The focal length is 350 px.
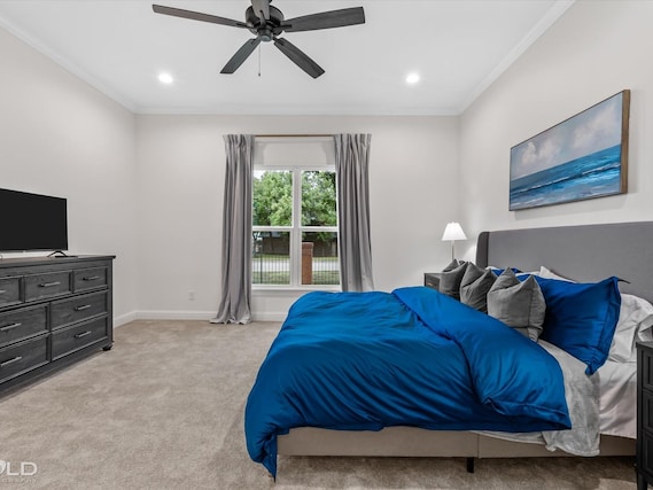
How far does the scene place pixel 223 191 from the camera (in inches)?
186

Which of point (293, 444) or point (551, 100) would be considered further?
point (551, 100)

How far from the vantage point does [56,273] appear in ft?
9.38

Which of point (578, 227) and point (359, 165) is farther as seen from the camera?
point (359, 165)

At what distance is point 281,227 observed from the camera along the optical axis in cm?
486

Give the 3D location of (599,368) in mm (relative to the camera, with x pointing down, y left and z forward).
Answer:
(585, -1287, 1632)

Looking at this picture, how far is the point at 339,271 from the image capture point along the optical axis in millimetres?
4782

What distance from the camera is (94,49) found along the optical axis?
328 centimetres

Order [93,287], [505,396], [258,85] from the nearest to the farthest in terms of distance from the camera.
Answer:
[505,396]
[93,287]
[258,85]

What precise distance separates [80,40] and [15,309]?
2.41 metres

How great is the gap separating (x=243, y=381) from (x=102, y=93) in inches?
148

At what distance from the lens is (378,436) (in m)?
1.66

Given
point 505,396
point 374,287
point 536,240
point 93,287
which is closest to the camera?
point 505,396

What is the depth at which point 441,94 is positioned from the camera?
4.20m

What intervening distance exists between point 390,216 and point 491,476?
3402 millimetres

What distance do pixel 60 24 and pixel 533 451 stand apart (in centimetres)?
448

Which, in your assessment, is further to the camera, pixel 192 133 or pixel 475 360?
pixel 192 133

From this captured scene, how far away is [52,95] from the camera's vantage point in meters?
3.38

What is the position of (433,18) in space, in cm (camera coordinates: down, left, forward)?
(-182, -86, 279)

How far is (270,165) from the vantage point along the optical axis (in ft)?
15.6

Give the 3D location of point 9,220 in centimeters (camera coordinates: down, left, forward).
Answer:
(-19, 254, 276)

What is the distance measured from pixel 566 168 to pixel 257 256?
3.66m

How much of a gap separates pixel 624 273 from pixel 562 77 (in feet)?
5.23
